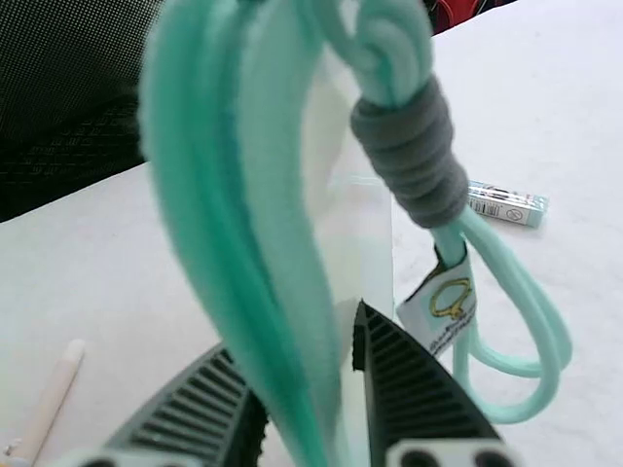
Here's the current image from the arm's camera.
The depth of the spot at 499,212 is 305 mm.
Of the spot at 4,339 and the spot at 34,90, the one in front from the camera's view is the spot at 4,339.
From where the picture was taken, the spot at 425,242 is about 301 mm away.
The distance of the spot at 499,212 from the spot at 425,242 is about 56 mm.
The spot at 13,149 lies at a distance from the spot at 109,39 of about 208 mm.
